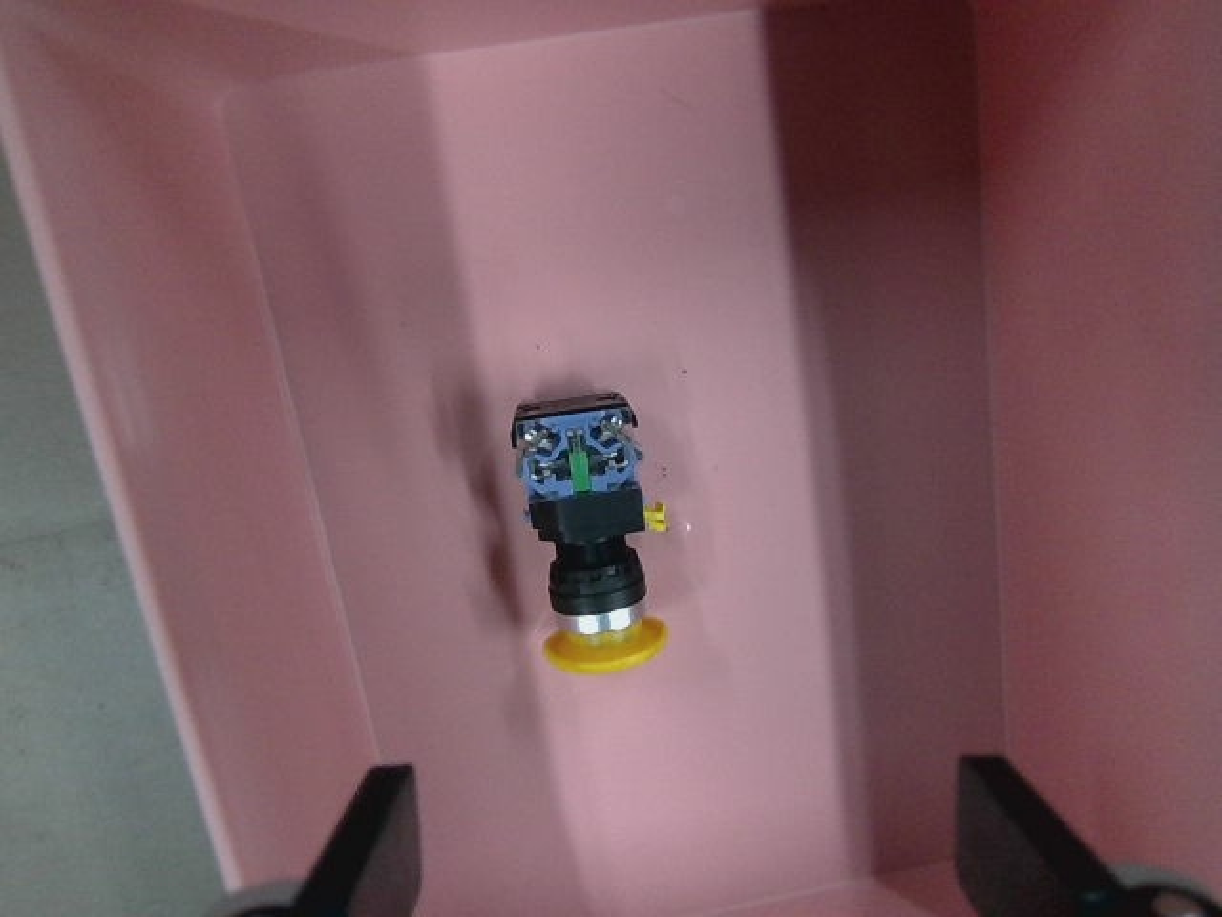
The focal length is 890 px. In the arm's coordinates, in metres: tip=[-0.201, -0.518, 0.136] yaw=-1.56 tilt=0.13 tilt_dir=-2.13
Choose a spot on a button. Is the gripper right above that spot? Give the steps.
Button: at (587, 537)
Spot straight below the gripper: (621, 604)
Offset right in the picture ≈ -0.010 m
Offset up in the picture ≈ 0.021 m
Picture right, in the arm's axes = (cos(yaw), sin(yaw)) = (cos(-1.56), sin(-1.56)) = (0.011, -1.000)
Picture up, in the arm's axes = (-sin(yaw), cos(yaw)) = (1.000, 0.011)
Move = offset right * picture right + offset up * picture up = -0.010 * (0.011, -1.000) + 0.021 * (1.000, 0.011) = (0.021, 0.010) m
New position = tip + move = (-0.201, -0.518) + (0.021, 0.010) = (-0.180, -0.508) m
Length of the move = sqrt(0.021^2 + 0.010^2) = 0.023 m
Lined up (within 0.02 m)? 0.023 >= 0.02, so no
